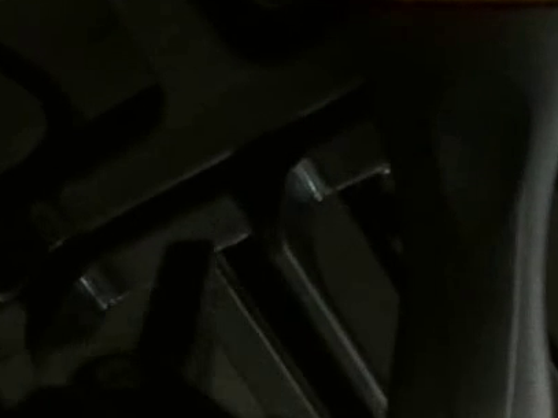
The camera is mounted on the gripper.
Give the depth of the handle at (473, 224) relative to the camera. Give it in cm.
About 17.0 centimetres
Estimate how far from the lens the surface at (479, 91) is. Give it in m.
About 0.165 metres
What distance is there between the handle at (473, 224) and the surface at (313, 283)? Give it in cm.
About 6.7 centimetres
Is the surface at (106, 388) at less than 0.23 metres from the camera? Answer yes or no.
Yes
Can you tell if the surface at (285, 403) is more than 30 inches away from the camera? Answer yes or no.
No
